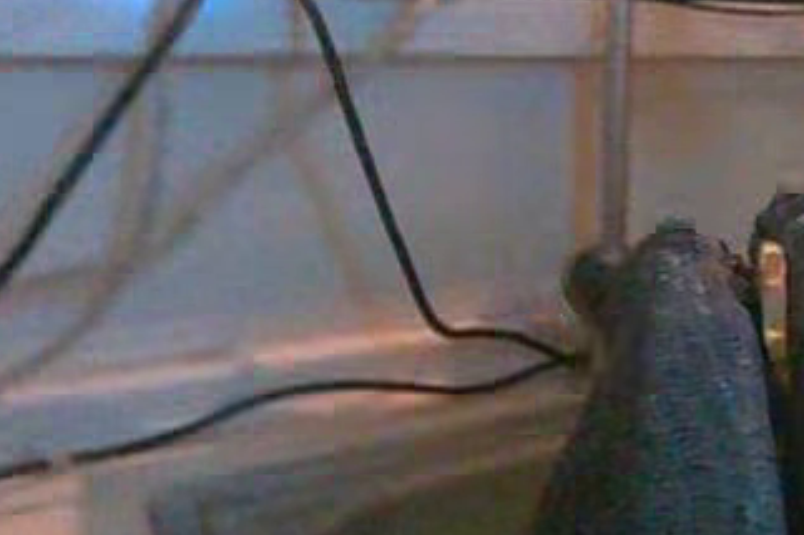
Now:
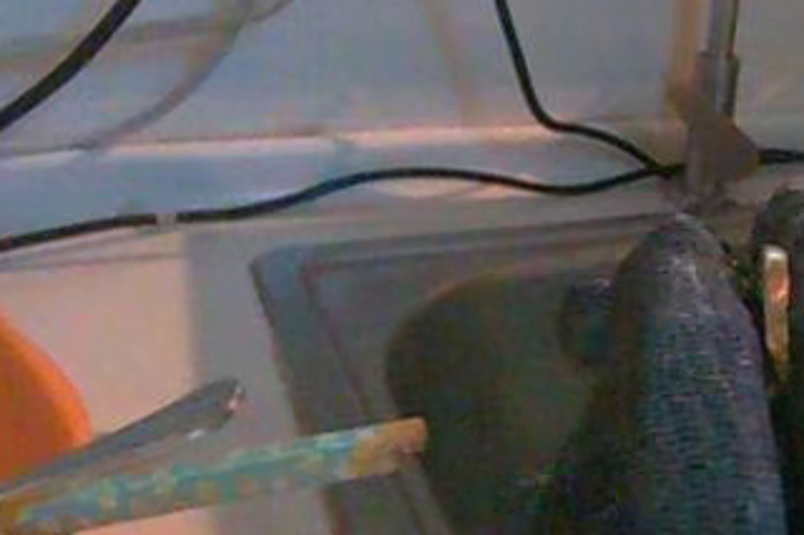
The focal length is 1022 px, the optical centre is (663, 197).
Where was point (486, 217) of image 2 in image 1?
[392, 424]
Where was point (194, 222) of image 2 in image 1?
[89, 462]
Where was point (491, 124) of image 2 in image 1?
[392, 331]
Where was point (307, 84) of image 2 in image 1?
[204, 311]
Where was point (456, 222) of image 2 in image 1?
[359, 434]
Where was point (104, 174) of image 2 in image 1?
out of view
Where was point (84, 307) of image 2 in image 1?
out of view
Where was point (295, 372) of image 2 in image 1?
out of view
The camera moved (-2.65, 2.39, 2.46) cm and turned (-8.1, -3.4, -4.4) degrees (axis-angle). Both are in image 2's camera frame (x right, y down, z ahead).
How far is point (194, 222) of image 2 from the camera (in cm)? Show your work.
In image 1: (89, 462)
Lens distortion: small
Corrected for the turn = (89, 462) rotated by (8.1, 3.4, 4.4) degrees = (166, 267)
Disparity in y = 267 − 222 = 45 px
Pixels from centre = 267 − 197 = 70 px
Depth = (focal length × move down − pixels from centre × move ahead) / disparity = (1022 × 2.39 − 70 × 2.46) / 45 = (2442.58 − 172.2) / 45 = 2270.38 / 45 = 50.5 cm
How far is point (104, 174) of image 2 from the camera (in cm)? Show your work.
In image 1: out of view, so can't triangulate
Depth by eye ≈ 47.9 cm
